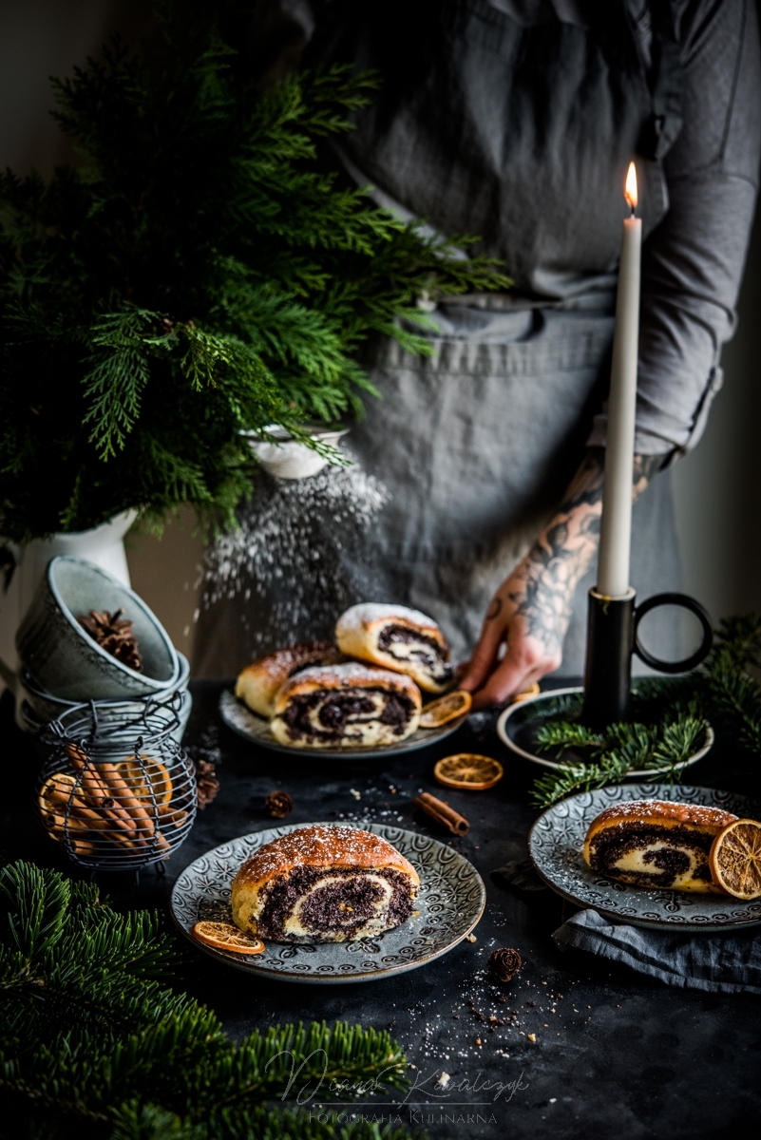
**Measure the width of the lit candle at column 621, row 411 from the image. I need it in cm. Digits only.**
1.8

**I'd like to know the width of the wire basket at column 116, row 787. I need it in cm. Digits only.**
10.8

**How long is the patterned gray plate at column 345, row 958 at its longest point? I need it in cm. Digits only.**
19.8

